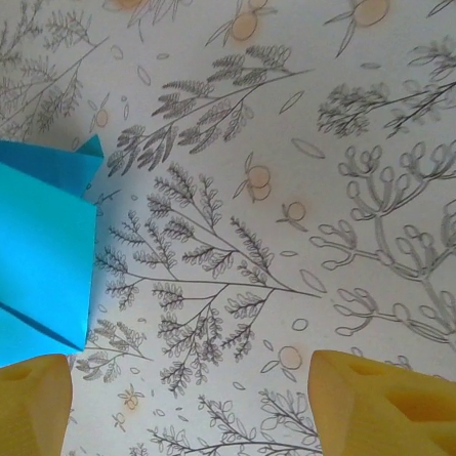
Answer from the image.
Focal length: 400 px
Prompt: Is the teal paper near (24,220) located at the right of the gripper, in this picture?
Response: no

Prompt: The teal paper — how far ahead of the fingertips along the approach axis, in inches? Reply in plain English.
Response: About 4.4 in along the axis.

